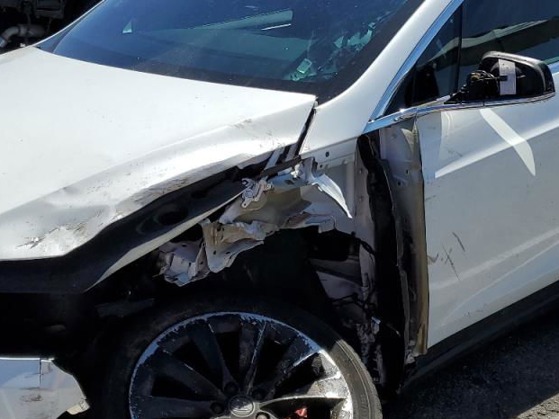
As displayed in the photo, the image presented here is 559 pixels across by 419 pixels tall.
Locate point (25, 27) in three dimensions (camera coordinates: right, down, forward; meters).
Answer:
(-2.19, -1.57, 8.22)

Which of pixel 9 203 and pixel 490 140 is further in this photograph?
pixel 490 140

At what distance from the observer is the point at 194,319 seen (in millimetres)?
2614

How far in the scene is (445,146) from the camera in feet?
9.50

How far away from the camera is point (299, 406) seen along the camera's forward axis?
2.63 meters

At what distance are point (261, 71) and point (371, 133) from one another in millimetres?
455

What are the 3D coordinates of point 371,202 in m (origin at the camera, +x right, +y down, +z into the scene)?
(0.27, -0.02, 2.83)

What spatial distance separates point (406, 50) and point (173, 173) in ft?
2.92

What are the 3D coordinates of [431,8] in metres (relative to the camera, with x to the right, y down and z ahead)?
(0.48, -0.64, 3.01)

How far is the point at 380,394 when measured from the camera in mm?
3095

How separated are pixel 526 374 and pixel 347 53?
1.52 metres

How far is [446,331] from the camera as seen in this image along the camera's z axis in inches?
120

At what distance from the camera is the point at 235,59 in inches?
123

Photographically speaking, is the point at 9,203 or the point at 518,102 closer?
the point at 9,203

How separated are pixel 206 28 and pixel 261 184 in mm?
1066

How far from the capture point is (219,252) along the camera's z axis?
104 inches

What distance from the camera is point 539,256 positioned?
10.9 feet

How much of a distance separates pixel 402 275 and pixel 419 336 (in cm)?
21

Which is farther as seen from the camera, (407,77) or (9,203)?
(407,77)

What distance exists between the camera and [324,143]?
2.70 metres

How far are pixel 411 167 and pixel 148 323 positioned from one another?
0.88m
